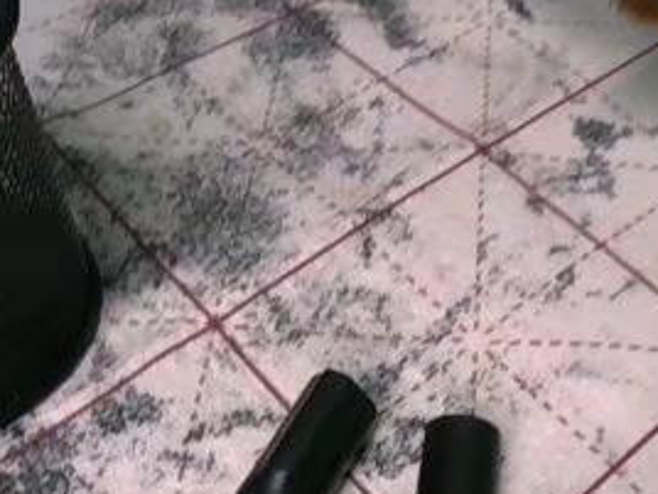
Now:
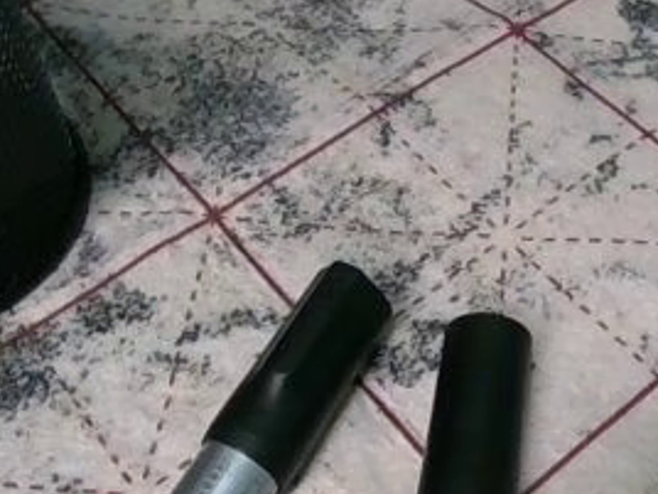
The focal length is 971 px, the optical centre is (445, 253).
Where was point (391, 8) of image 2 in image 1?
[370, 128]
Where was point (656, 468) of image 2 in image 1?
out of view
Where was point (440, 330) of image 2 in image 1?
[420, 427]
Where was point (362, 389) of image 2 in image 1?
[351, 482]
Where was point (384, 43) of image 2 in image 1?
[364, 161]
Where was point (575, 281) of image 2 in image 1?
[538, 380]
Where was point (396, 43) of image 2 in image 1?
[375, 161]
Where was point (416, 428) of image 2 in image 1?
out of view
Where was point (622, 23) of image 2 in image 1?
[577, 142]
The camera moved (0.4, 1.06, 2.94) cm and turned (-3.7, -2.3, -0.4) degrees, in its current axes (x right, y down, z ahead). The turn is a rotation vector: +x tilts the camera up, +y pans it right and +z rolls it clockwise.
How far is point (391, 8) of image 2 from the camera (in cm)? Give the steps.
In image 1: (370, 128)
Lens distortion: small
With the camera's turn undone = (370, 128) rotated by (3.7, 2.3, 0.4) degrees = (410, 64)
Disparity in y = 64 - 8 = 56 px
Pixels from centre = 64 - 253 = -189 px
Depth = (focal length · move down - pixels from centre · move ahead) / disparity = (971 · 1.06 - (-189) · 2.94) / 56 = (1029.26 - (-555.66)) / 56 = 1584.92 / 56 = 28.3 cm
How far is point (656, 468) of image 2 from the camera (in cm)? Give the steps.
In image 1: out of view, so can't triangulate
Estimated depth ≈ 19.8 cm
